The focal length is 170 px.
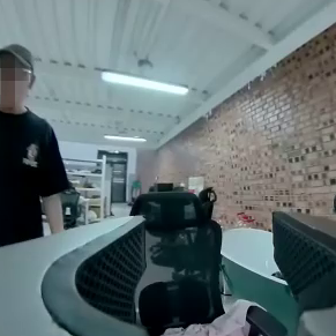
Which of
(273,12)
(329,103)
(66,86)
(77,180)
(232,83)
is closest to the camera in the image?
(329,103)

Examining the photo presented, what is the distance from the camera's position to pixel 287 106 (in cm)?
138.0

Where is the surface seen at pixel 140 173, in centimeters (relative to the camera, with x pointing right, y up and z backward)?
(-96.5, -20.8, -628.2)

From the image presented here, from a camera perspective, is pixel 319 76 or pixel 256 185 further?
pixel 256 185

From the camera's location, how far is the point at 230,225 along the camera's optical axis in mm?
2246

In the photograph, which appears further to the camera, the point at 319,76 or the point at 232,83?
the point at 232,83

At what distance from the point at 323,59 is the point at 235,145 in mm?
1485

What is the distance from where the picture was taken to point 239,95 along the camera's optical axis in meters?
2.106

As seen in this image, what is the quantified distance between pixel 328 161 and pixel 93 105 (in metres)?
4.504

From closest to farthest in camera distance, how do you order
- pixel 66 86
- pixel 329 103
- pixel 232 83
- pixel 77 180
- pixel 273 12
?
pixel 329 103, pixel 273 12, pixel 232 83, pixel 66 86, pixel 77 180

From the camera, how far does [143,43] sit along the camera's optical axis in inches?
75.55

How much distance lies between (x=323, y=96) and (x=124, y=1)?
7.109ft

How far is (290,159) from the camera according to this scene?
1393 mm

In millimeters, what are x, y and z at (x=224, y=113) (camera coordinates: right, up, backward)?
(847, 820, -2454)

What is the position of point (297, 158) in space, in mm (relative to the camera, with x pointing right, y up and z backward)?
(1171, 37, -1317)

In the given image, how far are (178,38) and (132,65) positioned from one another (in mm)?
922

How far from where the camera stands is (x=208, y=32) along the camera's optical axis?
1.618 m

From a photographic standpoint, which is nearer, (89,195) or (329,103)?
(329,103)

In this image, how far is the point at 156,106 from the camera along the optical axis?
12.805 feet

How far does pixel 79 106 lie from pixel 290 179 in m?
4.444

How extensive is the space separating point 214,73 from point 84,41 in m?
1.977

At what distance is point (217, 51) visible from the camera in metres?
1.918

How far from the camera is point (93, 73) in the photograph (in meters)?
2.553
